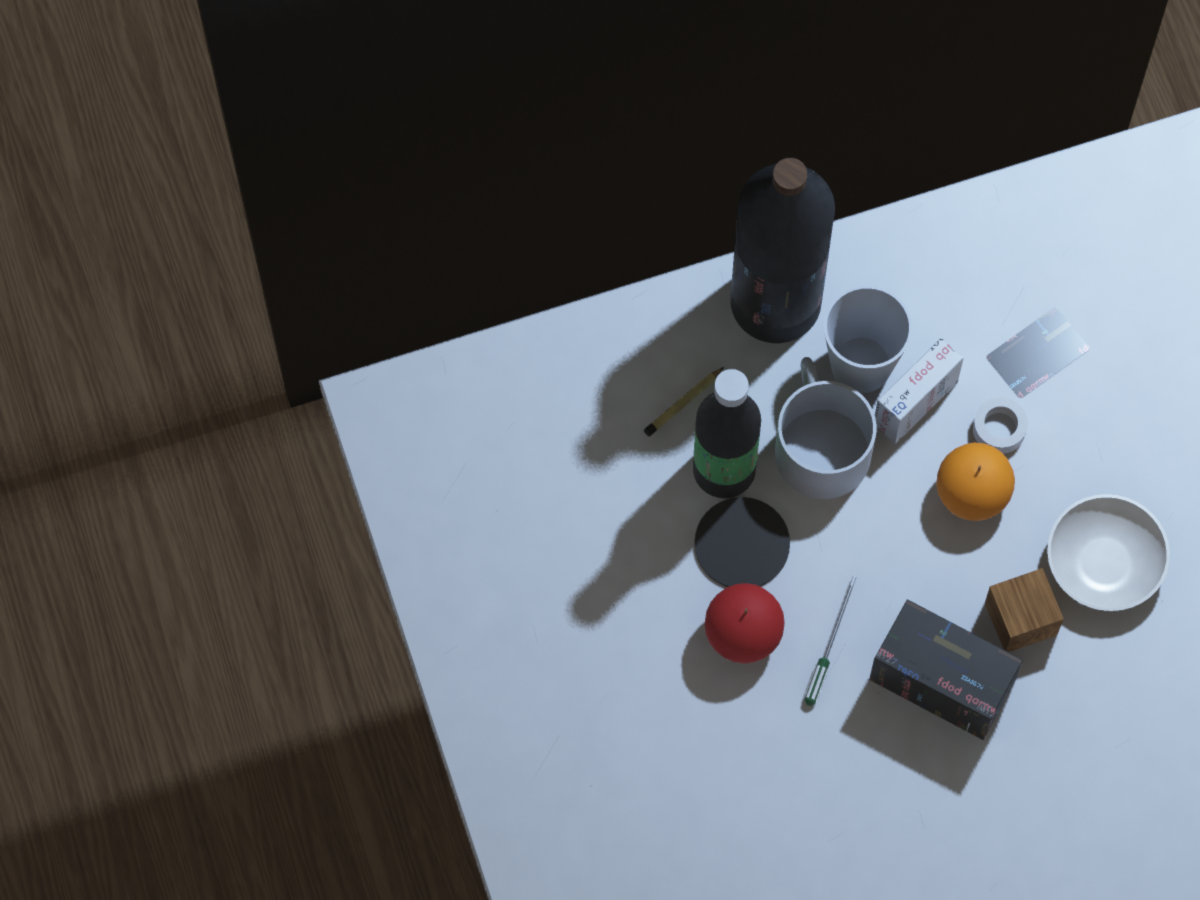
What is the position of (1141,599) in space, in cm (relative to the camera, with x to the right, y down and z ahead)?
(50.4, 13.9, 363.9)

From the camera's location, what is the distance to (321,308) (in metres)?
4.274

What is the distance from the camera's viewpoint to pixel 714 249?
4497 mm

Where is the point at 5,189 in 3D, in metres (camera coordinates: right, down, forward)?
(-0.701, -0.307, 4.616)

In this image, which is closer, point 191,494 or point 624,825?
point 624,825

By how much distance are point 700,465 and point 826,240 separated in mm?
250

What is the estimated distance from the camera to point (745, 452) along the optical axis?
3592mm

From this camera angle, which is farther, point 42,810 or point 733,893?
point 42,810

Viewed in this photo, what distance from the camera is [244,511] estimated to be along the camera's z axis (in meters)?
4.484

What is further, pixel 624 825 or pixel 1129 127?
pixel 1129 127

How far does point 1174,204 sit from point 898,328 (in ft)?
1.060

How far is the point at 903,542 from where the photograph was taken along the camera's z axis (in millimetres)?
3689

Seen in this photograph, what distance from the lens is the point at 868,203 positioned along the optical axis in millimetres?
4521

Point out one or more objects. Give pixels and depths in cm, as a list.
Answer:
- screwdriver (824, 661): 363.9 cm
- cup (866, 336): 374.9 cm

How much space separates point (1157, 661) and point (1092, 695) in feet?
0.230

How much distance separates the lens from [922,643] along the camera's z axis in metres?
3.580

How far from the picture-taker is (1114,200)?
3.803 meters

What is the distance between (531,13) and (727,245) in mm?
795
